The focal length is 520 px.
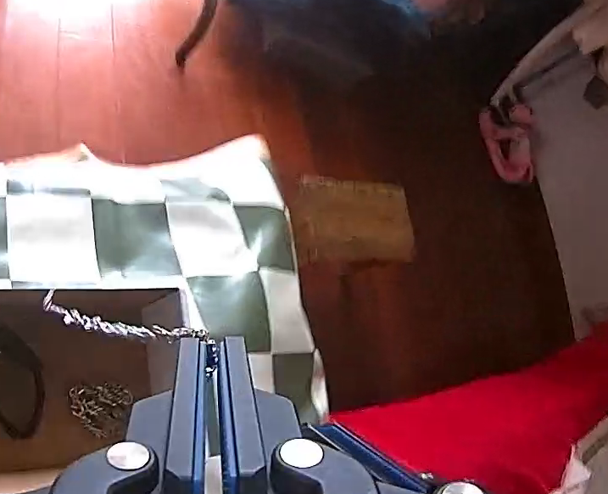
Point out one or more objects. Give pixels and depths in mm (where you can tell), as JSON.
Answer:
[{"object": "black bracelet", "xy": [13, 382]}, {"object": "twisted silver chain", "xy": [108, 327]}, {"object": "red cushion", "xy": [525, 408], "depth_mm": 760}]

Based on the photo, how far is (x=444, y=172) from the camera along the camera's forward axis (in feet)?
5.370

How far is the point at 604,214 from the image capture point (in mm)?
1724

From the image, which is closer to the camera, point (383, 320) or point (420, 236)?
point (383, 320)

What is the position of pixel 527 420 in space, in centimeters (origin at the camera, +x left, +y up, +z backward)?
(-35.3, -26.5, -72.1)

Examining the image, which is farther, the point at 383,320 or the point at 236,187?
the point at 383,320

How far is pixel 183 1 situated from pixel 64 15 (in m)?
0.329

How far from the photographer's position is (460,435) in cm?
65.9

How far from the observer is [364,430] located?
2.311 feet

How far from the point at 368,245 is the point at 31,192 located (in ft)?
2.244

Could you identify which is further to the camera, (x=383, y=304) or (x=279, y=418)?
(x=383, y=304)

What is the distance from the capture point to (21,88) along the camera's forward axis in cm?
84.3

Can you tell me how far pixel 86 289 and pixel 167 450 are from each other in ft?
0.779

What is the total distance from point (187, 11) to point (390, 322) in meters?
0.915

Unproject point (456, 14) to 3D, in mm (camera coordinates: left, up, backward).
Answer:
(-613, 858, -1788)

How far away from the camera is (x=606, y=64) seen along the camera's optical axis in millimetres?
1179

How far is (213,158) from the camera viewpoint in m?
0.600

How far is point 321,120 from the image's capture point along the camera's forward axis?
4.378ft
